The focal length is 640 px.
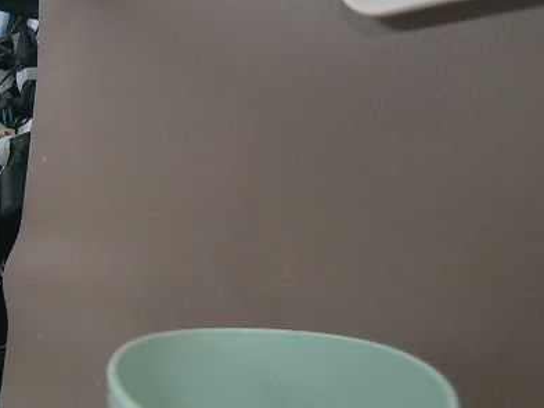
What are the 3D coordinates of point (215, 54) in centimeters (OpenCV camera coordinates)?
(-4.0, -10.5, 44.9)

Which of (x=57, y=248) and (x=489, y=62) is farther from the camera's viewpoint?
(x=57, y=248)

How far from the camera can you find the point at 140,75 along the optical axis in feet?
1.682

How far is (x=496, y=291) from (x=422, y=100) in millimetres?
100

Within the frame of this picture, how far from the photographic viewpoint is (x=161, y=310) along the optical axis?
0.473m

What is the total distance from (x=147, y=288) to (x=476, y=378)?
26.1 cm

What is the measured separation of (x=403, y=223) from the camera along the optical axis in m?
0.336

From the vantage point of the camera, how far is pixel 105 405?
51.2cm

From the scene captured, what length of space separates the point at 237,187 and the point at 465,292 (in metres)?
0.168

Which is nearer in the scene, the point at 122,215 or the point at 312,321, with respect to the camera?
the point at 312,321

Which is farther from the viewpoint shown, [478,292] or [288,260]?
[288,260]

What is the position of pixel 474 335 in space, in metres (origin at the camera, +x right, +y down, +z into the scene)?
(0.092, 0.060, 0.307)

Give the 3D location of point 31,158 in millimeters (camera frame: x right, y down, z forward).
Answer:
(-247, -47, 641)

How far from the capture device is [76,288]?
55.9cm

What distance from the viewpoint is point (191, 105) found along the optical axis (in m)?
0.462

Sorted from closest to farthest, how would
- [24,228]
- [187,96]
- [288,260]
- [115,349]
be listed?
[288,260] < [187,96] < [115,349] < [24,228]

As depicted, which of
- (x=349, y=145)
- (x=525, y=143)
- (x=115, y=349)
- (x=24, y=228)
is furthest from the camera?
(x=24, y=228)

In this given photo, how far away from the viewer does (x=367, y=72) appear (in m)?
0.357

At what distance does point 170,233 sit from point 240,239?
74mm

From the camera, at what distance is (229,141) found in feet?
1.418

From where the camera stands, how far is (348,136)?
1.193 feet

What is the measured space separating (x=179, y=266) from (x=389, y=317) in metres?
0.176

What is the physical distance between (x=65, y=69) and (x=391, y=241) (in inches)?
15.69
